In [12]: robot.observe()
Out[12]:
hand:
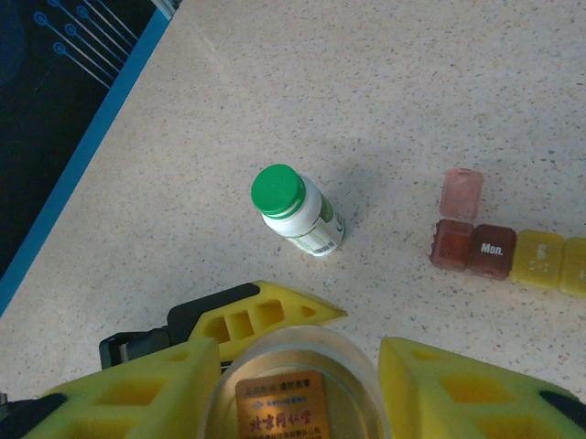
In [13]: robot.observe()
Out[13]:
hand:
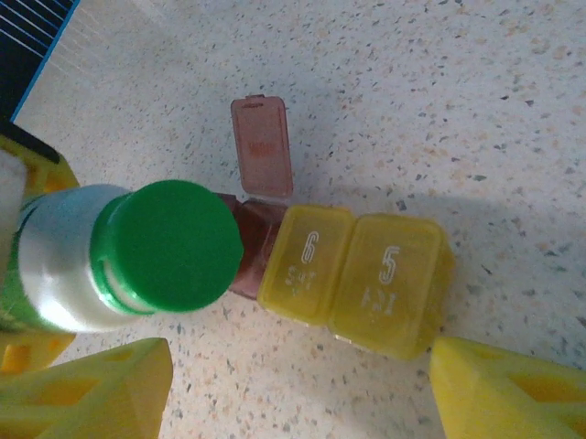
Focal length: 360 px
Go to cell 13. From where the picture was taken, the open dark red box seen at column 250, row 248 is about 137 millimetres away.
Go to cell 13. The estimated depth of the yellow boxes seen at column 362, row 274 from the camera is 110 millimetres.
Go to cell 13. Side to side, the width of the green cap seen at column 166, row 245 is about 42 millimetres.
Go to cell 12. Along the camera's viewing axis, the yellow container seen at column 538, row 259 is 252 millimetres out.
